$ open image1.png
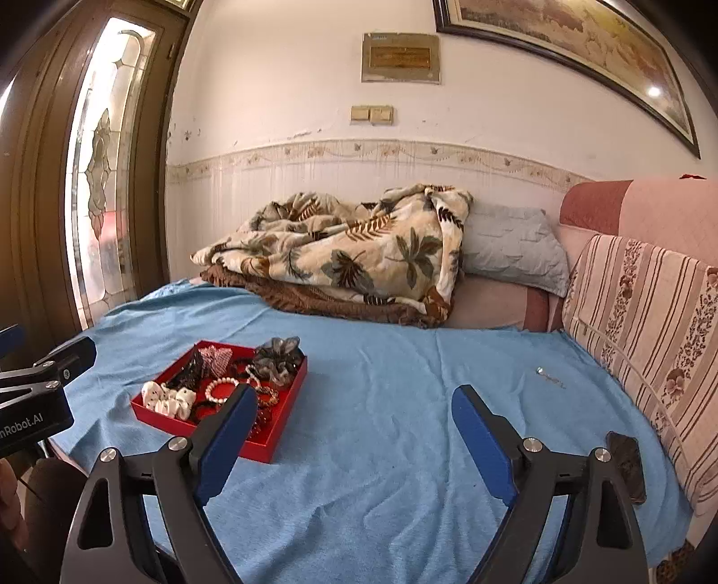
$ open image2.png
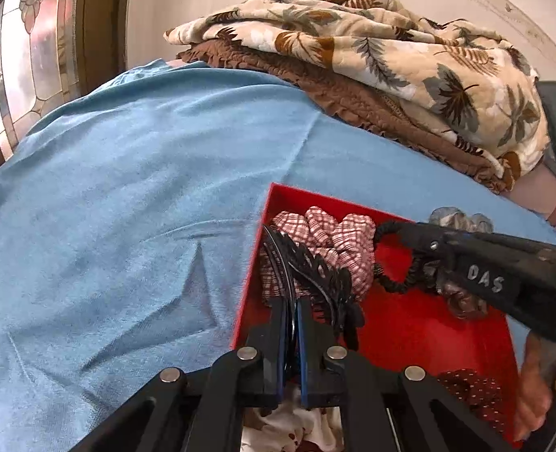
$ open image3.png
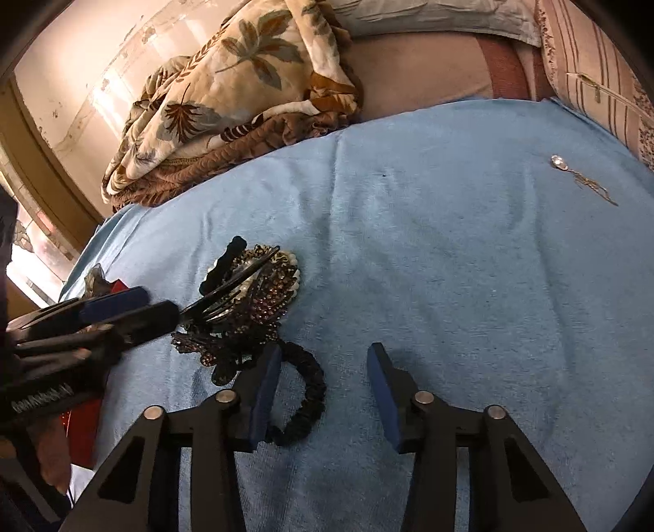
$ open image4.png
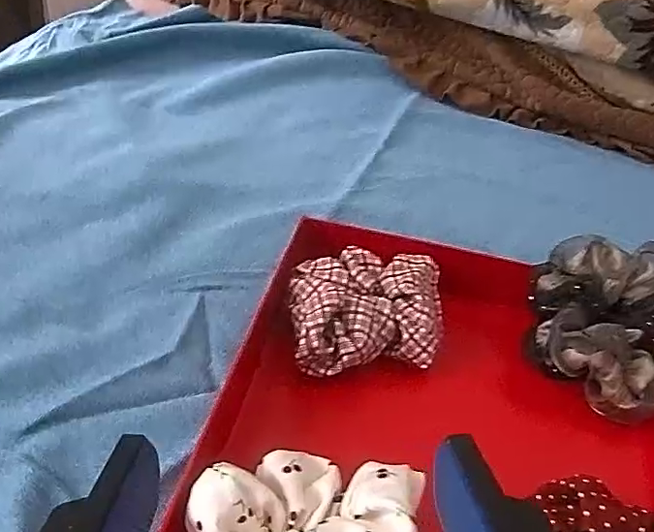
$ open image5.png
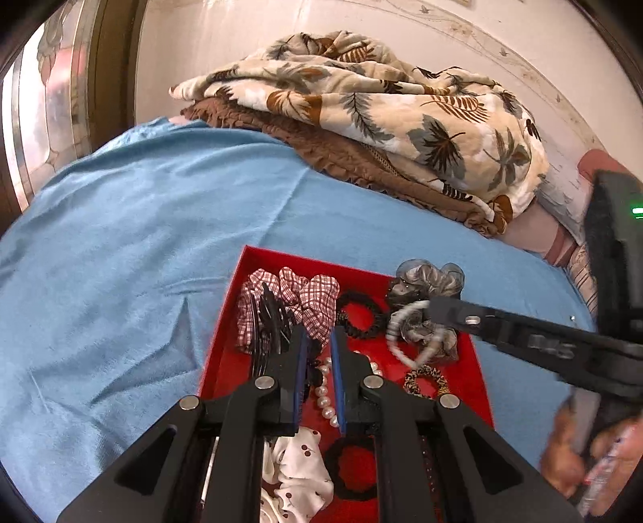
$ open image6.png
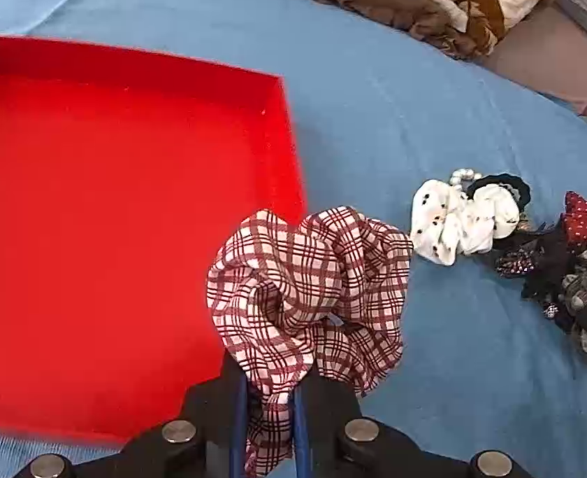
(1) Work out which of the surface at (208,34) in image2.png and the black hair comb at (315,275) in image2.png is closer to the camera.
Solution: Comparing how far the surface at (208,34) in image2.png and the black hair comb at (315,275) in image2.png are from the camera, the nearer is the black hair comb at (315,275) in image2.png.
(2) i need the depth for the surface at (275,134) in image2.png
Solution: From where the picture was taken, the surface at (275,134) in image2.png is about 34.2 cm away.
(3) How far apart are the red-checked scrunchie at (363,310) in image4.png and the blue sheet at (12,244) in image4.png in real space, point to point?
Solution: A string stretched from the red-checked scrunchie at (363,310) in image4.png to the blue sheet at (12,244) in image4.png would measure 24.8 cm.
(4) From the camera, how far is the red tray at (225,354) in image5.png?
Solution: Measured from the camera, the red tray at (225,354) in image5.png is 17.7 cm away.
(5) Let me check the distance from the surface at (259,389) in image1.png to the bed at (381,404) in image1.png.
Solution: Measured point to point, the surface at (259,389) in image1.png and the bed at (381,404) in image1.png are 20.8 cm apart.
